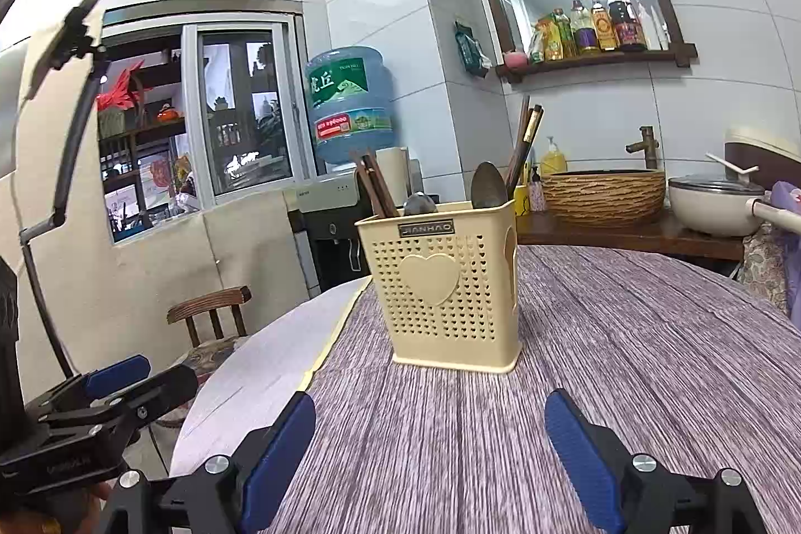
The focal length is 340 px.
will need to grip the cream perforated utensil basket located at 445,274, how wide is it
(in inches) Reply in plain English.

The cream perforated utensil basket located at 445,274 measures 5.3 in across.

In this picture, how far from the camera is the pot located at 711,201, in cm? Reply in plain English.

From the lens, the pot located at 711,201 is about 53.9 cm away.

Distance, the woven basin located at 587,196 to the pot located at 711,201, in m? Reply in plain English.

The real-world distance between the woven basin located at 587,196 and the pot located at 711,201 is approximately 0.322 m.

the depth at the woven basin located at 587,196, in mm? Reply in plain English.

Along the camera's viewing axis, the woven basin located at 587,196 is 766 mm out.

